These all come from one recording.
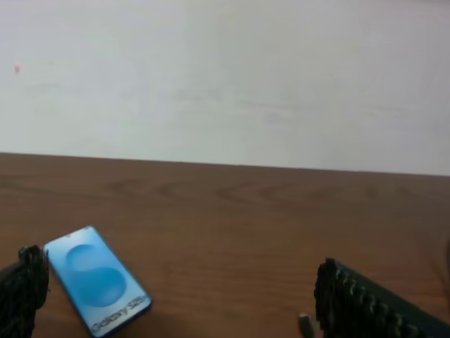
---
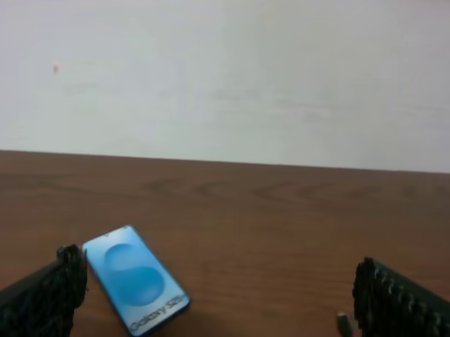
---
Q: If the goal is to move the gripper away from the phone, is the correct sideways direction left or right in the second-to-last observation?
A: Right
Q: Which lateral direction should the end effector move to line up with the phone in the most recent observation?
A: Left
